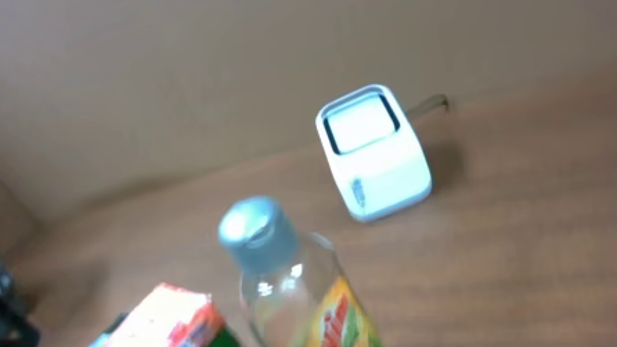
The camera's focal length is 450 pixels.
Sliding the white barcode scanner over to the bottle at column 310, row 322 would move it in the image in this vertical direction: down.
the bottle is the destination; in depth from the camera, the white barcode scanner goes closer
